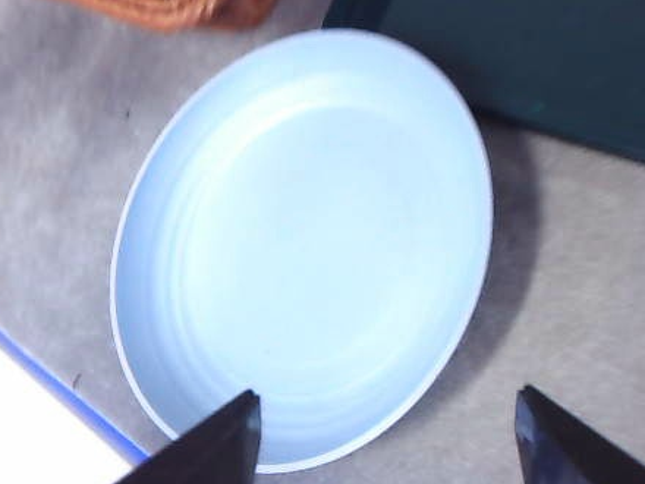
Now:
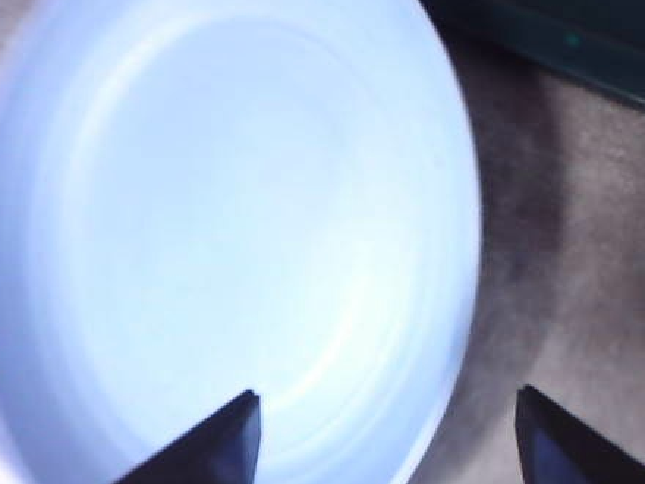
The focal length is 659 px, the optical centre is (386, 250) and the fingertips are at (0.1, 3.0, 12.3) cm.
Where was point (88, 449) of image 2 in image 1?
[198, 402]
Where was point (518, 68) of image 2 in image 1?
[508, 126]
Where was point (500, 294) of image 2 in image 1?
[501, 259]
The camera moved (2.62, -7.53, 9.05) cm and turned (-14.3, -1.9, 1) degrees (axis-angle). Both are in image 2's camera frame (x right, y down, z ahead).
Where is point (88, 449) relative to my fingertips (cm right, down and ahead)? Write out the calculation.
Match in image 1: (198, 402)
Lens distortion: small
Corrected for the turn = (198, 402) rotated by (14.3, 1.9, -1) degrees = (227, 237)
Shift in y = 237 − 449 = -212 px
Pixels from centre = 237 − 250 = -13 px
Depth = (focal length × move down − pixels from centre × move ahead) ÷ shift = (659 × (-7.53) − (-13) × 9.05) ÷ (-212) = (-4962.27 − (-117.65)) ÷ (-212) = -4844.62 ÷ (-212) = 22.9 cm
Right of the camera = (x − centre x) × depth ÷ focal length = (88 − 386) × 22.9 ÷ 659 = -10.4 cm
Down from the camera = (y − centre y) × depth ÷ focal length = (449 − 250) × 22.9 ÷ 659 = 6.9 cm
Offset = (right, down, depth) − fingertips = (-10.4, 6.9, 22.9) − (0.1, 3.0, 12.3) = (-10.5, 3.9, 10.6) cm
Would the fingertips close on that exact spot? no
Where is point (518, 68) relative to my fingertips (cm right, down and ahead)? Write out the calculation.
Match in image 1: (508, 126)
Lens distortion: small
Corrected for the turn = (508, 126) rotated by (14.3, 1.9, -1) degrees = (538, -61)
Shift in y = -61 − 68 = -129 px
Pixels from centre = -61 − 250 = -311 px
Depth = (focal length × move down − pixels from centre × move ahead) ÷ shift = (659 × (-7.53) − (-311) × 9.05) ÷ (-129) = (-4962.27 − (-2814.55)) ÷ (-129) = -2147.72 ÷ (-129) = 16.6 cm
Right of the camera = (x − centre x) × depth ÷ focal length = (518 − 386) × 16.6 ÷ 659 = 3.3 cm
Down from the camera = (y − centre y) × depth ÷ focal length = (68 − 250) × 16.6 ÷ 659 = -4.6 cm
Offset = (right, down, depth) − fingertips = (3.3, -4.6, 16.6) − (0.1, 3.0, 12.3) = (3.2, -7.6, 4.3) cm
Would the fingertips close on that exact spot? no
